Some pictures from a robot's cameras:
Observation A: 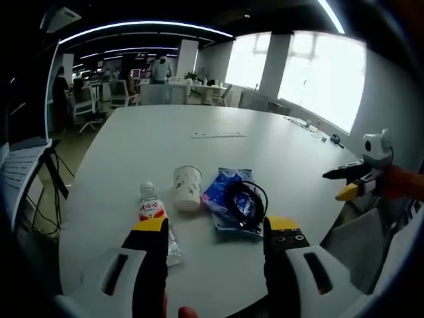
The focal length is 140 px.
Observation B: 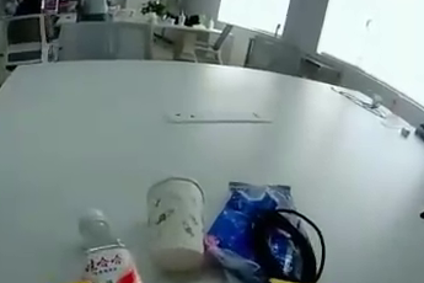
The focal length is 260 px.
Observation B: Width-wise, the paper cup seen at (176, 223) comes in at 2.2 in.
